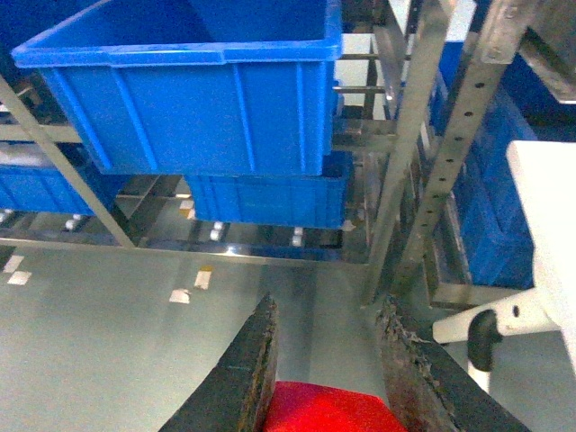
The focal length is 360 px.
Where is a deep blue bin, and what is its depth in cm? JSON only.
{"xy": [291, 202], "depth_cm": 94.6}
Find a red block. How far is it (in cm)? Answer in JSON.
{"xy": [301, 405], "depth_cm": 8.3}
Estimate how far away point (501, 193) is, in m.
0.663
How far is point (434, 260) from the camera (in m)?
0.820
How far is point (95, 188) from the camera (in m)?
0.826
